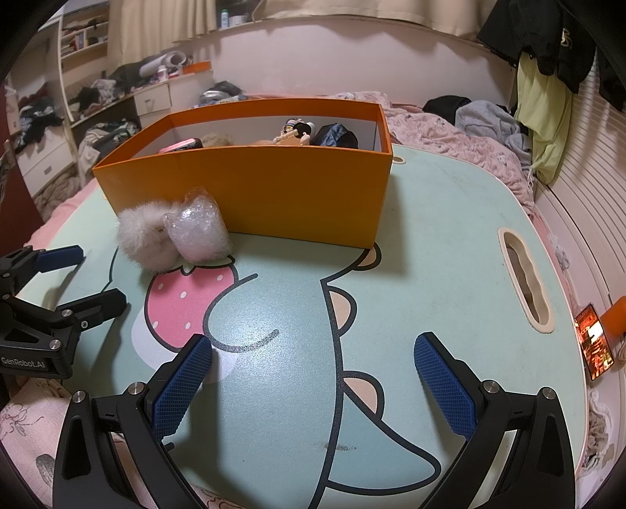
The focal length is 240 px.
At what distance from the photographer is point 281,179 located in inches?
4.82

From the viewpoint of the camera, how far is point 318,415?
0.09 metres

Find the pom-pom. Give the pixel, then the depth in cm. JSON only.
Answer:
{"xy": [145, 239], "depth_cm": 11.5}

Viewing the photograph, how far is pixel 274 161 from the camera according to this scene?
0.374ft

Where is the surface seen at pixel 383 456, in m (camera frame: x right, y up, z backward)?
(0.031, -0.083, -0.077)

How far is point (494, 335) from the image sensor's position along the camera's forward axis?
11.1cm

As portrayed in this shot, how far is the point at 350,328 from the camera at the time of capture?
12.0cm

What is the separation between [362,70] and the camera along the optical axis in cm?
96.9

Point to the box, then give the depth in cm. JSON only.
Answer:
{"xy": [274, 187], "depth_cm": 12.7}

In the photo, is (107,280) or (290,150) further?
(107,280)

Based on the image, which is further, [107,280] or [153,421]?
[107,280]

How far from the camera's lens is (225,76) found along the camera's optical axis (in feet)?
3.81

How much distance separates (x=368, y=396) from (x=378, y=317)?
0.140ft

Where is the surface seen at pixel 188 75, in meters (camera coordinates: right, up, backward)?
(-0.764, 1.168, -0.983)

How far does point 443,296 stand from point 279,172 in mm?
119

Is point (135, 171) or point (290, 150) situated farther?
point (135, 171)

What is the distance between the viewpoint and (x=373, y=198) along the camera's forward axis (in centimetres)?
12.2

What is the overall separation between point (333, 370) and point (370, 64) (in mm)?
1426

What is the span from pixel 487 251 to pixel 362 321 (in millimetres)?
124
